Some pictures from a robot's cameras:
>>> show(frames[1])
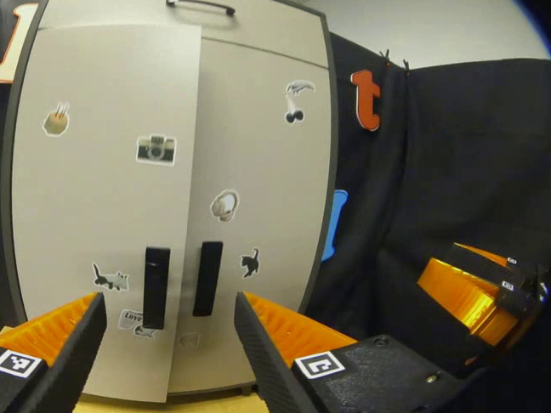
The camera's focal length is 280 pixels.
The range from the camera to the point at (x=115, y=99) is 255 millimetres.
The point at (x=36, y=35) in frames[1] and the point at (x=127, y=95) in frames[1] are 201 millimetres apart.
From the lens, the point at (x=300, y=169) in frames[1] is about 439 millimetres away.
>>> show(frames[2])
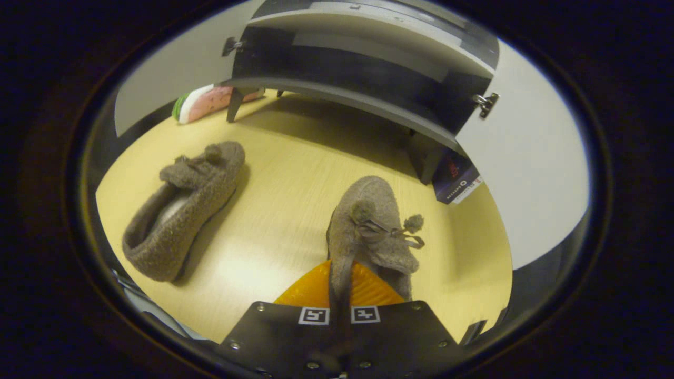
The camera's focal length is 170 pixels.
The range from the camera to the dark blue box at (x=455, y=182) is 257 millimetres.
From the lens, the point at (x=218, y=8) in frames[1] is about 329 millimetres away.
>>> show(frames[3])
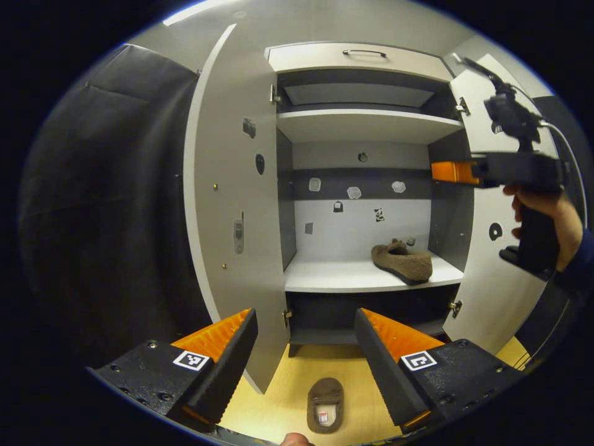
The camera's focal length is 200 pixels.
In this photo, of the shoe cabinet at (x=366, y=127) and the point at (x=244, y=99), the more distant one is the shoe cabinet at (x=366, y=127).
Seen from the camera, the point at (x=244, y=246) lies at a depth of 254 millimetres.
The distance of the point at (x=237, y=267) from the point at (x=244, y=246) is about 34 millimetres.
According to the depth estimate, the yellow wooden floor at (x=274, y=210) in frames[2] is 200 millimetres from the camera.
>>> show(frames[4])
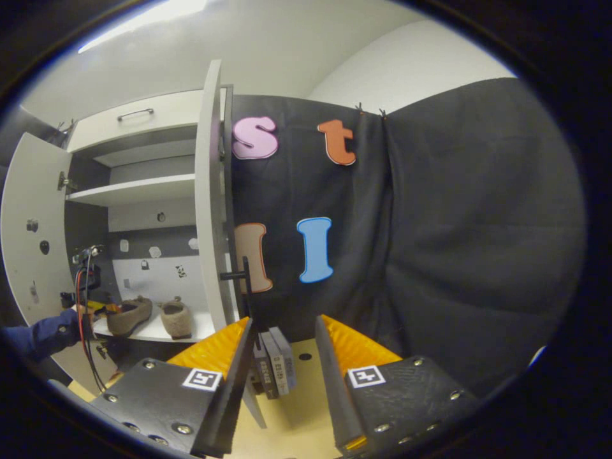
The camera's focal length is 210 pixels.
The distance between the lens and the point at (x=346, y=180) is 903 millimetres.
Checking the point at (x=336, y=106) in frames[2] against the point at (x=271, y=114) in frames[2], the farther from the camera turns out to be the point at (x=336, y=106) in frames[2].
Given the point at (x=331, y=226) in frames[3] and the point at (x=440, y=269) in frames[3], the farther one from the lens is the point at (x=331, y=226) in frames[3].
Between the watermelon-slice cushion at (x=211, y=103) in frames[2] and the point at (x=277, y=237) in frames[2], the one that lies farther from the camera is the watermelon-slice cushion at (x=211, y=103) in frames[2].
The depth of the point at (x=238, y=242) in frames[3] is 240 millimetres.
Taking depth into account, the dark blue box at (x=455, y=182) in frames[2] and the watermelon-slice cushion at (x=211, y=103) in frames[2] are 594 millimetres apart.
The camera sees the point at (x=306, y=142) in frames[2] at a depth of 309 millimetres.
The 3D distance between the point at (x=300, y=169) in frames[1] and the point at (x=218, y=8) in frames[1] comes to 330 millimetres.
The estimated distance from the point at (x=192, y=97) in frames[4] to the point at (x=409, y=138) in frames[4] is 947 millimetres.
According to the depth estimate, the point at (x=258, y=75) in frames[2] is 251 millimetres from the camera.
